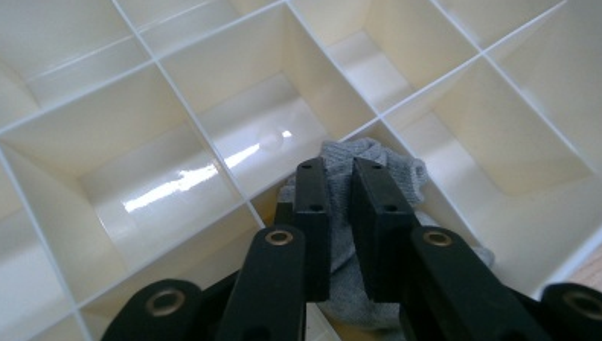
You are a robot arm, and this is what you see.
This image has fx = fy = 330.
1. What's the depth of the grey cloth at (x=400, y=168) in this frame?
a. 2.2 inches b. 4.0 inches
b.
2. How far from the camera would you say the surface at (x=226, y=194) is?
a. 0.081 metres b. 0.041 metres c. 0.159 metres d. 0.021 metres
c.
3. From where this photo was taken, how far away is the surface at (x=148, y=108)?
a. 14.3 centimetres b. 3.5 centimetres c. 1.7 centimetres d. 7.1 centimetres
a.
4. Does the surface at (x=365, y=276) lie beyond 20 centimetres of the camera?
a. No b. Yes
a.
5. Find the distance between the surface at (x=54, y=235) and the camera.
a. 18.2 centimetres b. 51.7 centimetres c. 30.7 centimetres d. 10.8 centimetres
d.
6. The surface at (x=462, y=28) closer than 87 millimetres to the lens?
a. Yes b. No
b.
